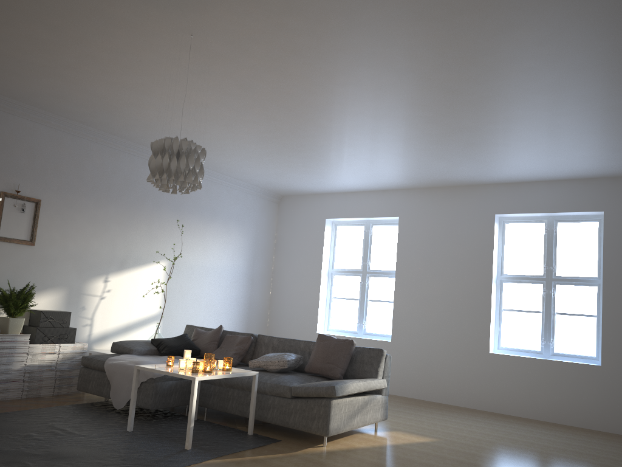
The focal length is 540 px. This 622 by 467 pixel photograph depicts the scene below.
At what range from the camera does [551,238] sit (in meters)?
6.54

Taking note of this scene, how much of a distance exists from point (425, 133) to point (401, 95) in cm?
93

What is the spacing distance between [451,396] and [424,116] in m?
3.72

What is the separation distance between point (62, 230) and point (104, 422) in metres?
2.22

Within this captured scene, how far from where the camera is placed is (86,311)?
5.86 meters

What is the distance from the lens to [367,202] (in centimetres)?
779

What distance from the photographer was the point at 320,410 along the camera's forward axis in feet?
13.7

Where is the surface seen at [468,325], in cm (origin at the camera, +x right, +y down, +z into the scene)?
(196, 104, 674)

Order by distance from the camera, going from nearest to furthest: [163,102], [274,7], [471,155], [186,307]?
[274,7]
[163,102]
[471,155]
[186,307]

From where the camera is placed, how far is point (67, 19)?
3.49 meters

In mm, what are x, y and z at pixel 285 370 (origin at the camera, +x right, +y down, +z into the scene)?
(-234, 1189, 5008)

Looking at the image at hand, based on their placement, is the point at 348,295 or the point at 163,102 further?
the point at 348,295

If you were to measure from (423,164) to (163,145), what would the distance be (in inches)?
141

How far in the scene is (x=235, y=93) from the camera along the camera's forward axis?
451cm

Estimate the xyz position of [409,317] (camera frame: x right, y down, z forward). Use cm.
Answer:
(131, 100, 718)

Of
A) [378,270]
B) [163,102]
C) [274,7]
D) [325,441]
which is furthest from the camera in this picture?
[378,270]

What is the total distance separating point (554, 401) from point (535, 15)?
458 cm

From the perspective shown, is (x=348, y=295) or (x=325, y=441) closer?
(x=325, y=441)

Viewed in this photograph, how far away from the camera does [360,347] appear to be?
5036 mm

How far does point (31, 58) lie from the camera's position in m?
4.14

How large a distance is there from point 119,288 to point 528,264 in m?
4.93

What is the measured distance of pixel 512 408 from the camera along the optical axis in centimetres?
631

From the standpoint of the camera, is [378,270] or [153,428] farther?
[378,270]
